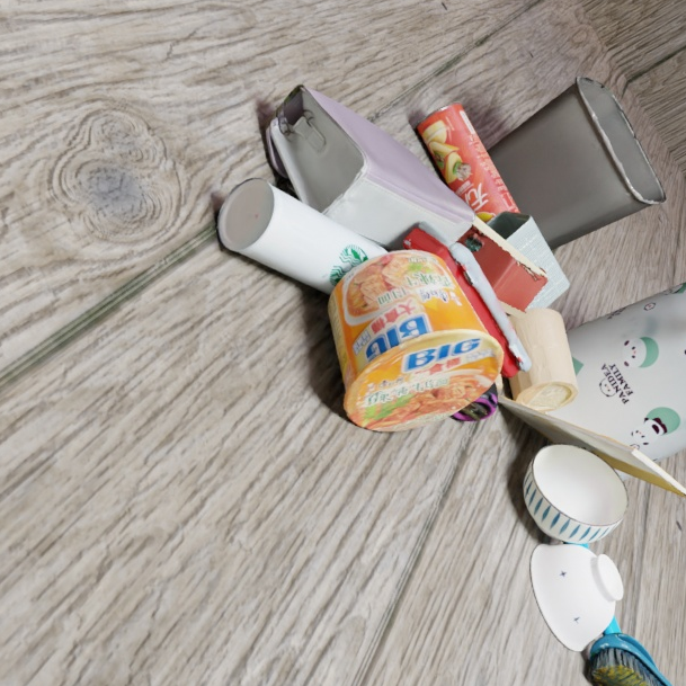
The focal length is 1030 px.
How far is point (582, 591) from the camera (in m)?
1.07
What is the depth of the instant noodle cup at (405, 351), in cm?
94.5
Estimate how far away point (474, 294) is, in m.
1.06
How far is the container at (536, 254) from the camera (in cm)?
130.7
